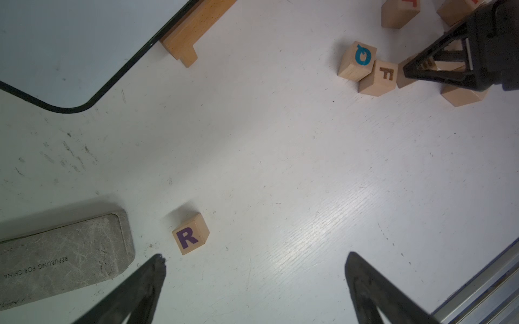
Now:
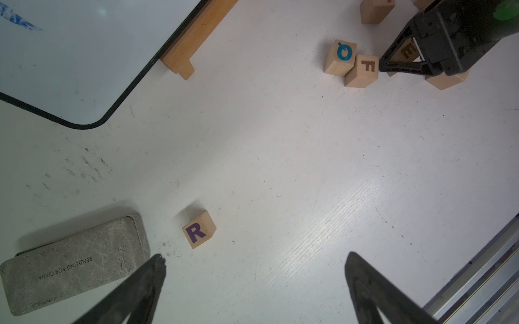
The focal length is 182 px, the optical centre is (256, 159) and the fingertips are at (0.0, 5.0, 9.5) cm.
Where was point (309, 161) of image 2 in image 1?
[313, 169]
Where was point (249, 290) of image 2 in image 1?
[240, 300]
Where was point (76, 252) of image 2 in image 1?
[49, 251]
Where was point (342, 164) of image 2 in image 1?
[348, 175]
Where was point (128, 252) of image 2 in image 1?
[110, 254]
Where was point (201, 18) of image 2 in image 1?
[210, 0]
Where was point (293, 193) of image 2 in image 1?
[294, 201]
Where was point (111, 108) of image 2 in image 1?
[99, 91]
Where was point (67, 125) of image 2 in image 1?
[46, 107]
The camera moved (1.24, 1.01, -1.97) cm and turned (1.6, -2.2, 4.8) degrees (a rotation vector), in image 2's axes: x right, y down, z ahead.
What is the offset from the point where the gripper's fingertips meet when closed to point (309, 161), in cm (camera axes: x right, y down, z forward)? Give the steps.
In image 1: (313, 169)
Lens distortion: small
With the camera's turn undone = (313, 169) rotated by (-1.6, 2.2, -4.8) degrees = (322, 169)
Shift in x = 322 - 309 = 13 px
Pixels from centre = 322 - 256 = 66 px
Depth = (focal length * move right - pixels from centre * move ahead) / shift = (182 * 1.24 - 66 * (-1.97)) / 13 = (225.68 - (-130.02)) / 13 = 355.7 / 13 = 27.4 cm
Right of the camera = (x - centre x) * depth / focal length = (309 - 256) * 27.4 / 182 = 8.0 cm
Down from the camera = (y - centre y) * depth / focal length = (161 - 159) * 27.4 / 182 = 0.3 cm
Offset = (right, down, depth) - fingertips = (8.0, 0.3, 27.4) - (0.0, 5.0, 9.5) = (8.0, -4.7, 17.9) cm
If I closed now, would that point be between the fingertips? no
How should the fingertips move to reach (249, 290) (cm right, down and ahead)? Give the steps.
In image 1: (240, 300)
Lens distortion: small
With the camera's turn undone = (240, 300) rotated by (-1.6, 2.2, -4.8) degrees = (259, 309)
Shift in y = 309 - 290 = 19 px
Pixels from centre = 309 - 159 = 150 px
Depth = (focal length * move down - pixels from centre * move ahead) / shift = (182 * 1.01 - 150 * (-1.97)) / 19 = (183.82 - (-295.5)) / 19 = 479.32 / 19 = 25.2 cm
Right of the camera ≈ -0.9 cm
Down from the camera ≈ 17.0 cm
Offset = (right, down, depth) - fingertips = (-0.9, 17.0, 25.2) - (0.0, 5.0, 9.5) = (-0.9, 12.0, 15.7) cm
If I closed now, would that point be between the fingertips? no
